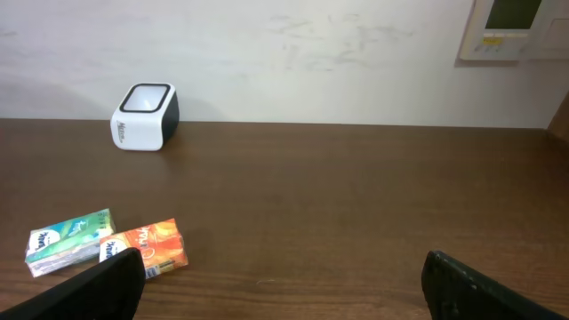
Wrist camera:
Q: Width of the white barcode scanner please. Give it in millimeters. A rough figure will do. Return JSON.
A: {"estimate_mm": 120}
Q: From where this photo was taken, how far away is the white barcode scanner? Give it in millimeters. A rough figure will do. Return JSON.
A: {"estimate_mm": 485}
